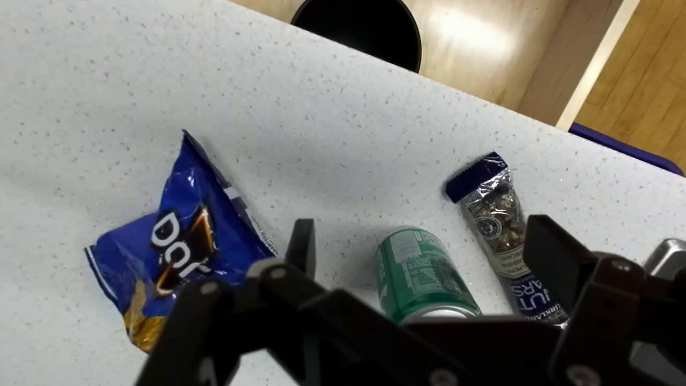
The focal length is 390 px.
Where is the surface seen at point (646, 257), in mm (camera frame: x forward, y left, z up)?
(316, -242, -52)

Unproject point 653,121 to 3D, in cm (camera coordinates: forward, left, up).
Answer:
(110.1, -86.0, 20.0)

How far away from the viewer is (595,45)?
1.055 feet

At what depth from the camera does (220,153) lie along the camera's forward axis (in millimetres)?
287

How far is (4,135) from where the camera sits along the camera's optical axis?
0.282 metres

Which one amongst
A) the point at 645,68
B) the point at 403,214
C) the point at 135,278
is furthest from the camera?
the point at 645,68

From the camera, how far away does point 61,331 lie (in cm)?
33.1

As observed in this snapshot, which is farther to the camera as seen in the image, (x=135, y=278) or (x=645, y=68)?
(x=645, y=68)

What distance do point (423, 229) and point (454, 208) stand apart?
0.029 m

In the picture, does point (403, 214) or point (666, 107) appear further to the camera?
point (666, 107)

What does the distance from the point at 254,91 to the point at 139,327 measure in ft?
0.565

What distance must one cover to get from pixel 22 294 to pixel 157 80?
0.215 m

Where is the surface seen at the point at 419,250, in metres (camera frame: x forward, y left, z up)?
(0.268, -0.050, -0.039)

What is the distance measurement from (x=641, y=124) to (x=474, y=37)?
100.1 centimetres

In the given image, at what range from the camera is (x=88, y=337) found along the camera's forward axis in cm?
33.3

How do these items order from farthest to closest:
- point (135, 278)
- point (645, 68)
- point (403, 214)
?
1. point (645, 68)
2. point (403, 214)
3. point (135, 278)

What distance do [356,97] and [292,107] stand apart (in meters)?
0.045

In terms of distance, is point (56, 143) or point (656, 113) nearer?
point (56, 143)

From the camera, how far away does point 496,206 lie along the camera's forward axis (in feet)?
0.945

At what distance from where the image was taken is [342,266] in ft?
1.039

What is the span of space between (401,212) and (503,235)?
0.252ft

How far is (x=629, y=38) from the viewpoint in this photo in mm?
1042

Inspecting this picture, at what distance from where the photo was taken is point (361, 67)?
0.268 m
